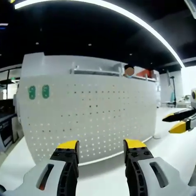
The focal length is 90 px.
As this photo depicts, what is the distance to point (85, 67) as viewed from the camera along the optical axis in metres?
2.76

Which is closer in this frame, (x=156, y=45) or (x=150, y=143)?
(x=150, y=143)

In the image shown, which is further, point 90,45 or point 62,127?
point 90,45

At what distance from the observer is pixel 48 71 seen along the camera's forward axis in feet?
7.50

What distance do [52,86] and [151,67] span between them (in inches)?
195.04

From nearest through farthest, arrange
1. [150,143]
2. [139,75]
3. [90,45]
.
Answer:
1. [150,143]
2. [90,45]
3. [139,75]

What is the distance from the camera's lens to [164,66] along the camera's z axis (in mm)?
3589

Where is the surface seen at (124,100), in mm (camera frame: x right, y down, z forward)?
(112, 10, 365)

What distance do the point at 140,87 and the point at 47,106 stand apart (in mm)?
424

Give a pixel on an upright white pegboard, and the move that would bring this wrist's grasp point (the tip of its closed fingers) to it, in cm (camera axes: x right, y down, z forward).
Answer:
[90, 118], offset (-2.6, 2.2, 18.5)

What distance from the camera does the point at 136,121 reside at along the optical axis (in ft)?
1.30

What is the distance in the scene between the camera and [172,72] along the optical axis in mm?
3842

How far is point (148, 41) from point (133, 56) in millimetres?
949

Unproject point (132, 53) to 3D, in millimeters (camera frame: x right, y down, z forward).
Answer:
(1269, -1674, 2778)

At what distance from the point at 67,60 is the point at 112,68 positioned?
1666 millimetres

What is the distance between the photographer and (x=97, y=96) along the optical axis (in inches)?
12.57

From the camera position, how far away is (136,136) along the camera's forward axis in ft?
1.31

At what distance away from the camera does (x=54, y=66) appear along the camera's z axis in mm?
2364
